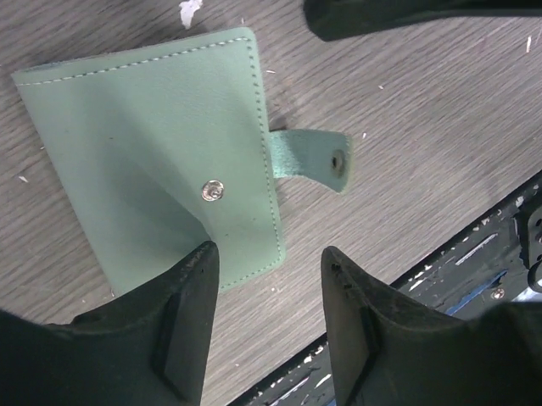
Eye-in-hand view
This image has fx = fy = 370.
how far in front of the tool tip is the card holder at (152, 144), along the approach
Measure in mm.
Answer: 11 millimeters
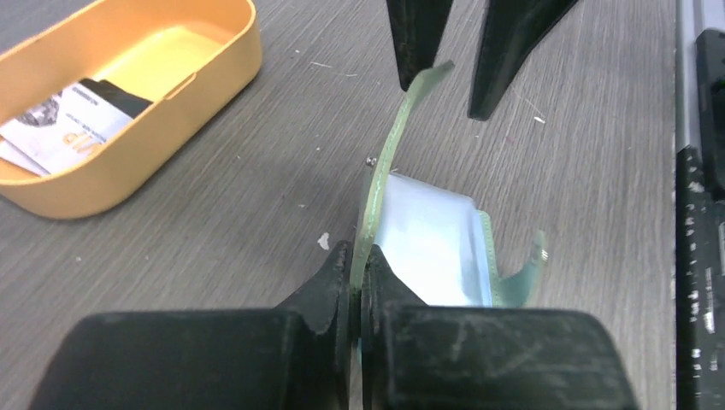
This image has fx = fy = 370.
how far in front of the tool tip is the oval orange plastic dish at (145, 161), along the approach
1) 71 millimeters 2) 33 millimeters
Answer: 1) 71 millimeters
